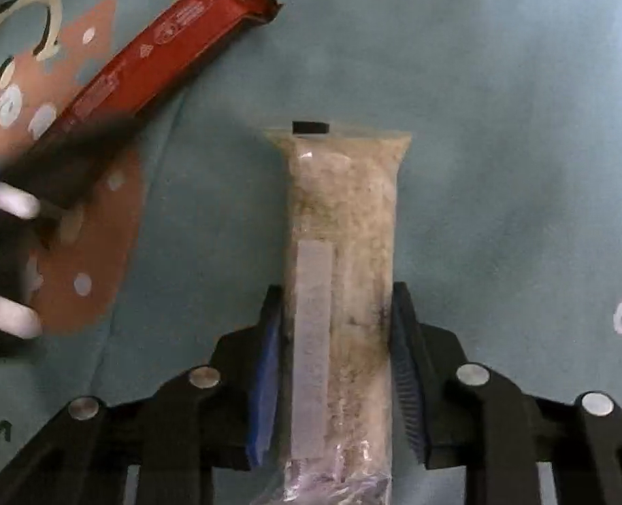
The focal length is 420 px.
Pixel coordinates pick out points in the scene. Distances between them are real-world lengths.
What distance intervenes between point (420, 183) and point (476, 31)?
0.06 metres

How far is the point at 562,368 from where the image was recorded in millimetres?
117

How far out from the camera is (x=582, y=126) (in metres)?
0.12

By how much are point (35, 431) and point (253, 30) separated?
0.18m

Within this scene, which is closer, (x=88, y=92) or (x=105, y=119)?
(x=105, y=119)

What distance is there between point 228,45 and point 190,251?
0.07m

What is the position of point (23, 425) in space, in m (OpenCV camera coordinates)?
(-0.121, 0.078, 0.136)

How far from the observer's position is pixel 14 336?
0.07 meters

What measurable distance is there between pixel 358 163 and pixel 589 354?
0.10m

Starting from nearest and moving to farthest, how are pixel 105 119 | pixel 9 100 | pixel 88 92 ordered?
pixel 105 119
pixel 88 92
pixel 9 100

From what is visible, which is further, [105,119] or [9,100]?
[9,100]

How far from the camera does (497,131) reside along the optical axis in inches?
4.89

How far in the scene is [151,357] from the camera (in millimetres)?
133

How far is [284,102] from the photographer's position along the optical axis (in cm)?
13.4

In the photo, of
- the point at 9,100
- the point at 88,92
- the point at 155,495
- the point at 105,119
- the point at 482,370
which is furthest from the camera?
the point at 9,100

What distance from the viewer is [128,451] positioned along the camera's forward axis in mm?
69

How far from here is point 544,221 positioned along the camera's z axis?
0.12 m

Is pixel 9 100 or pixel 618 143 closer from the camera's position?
pixel 618 143

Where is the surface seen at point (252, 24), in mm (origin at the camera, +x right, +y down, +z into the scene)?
(-22, -81, 133)

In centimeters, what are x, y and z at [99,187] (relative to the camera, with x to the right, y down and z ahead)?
(-7.8, -2.1, 14.0)

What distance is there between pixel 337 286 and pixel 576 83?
113mm

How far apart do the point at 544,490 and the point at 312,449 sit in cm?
8.7

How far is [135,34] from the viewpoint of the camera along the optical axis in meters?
0.14
